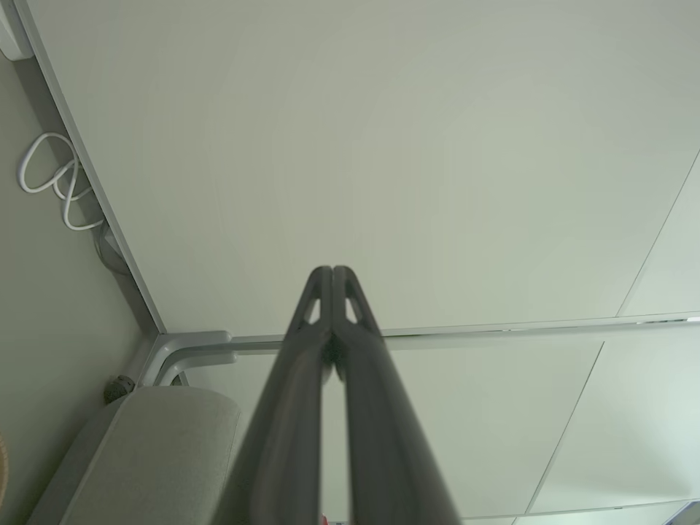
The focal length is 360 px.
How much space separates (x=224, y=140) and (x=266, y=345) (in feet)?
1.801

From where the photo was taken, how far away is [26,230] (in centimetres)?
58.7

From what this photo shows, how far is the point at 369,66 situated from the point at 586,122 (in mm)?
408

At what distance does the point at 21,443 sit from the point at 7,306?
0.228 meters

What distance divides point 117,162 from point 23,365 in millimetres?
387

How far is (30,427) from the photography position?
574mm

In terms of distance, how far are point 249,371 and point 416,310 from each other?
1.650 ft

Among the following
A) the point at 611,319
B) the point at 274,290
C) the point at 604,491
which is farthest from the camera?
the point at 604,491

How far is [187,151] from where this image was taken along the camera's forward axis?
2.112ft

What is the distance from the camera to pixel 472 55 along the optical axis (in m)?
0.572

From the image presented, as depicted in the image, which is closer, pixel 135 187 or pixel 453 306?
pixel 135 187

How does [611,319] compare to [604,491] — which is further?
[604,491]

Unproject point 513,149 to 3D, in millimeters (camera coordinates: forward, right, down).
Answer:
(665, 308, -213)

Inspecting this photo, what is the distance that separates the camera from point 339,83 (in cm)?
58.9

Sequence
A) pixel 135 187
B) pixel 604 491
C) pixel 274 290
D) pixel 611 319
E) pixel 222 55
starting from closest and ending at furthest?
pixel 222 55, pixel 135 187, pixel 274 290, pixel 611 319, pixel 604 491

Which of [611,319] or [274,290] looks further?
[611,319]

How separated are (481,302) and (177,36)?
83.0 cm

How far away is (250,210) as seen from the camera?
719 mm

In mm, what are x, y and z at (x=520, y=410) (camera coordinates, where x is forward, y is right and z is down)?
(1098, 519, 450)

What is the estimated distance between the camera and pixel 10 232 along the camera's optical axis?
55.5 centimetres

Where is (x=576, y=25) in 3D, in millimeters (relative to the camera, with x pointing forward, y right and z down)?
(548, 362, -379)

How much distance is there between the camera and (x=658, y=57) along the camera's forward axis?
57.5cm

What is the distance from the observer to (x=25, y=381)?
57.1cm
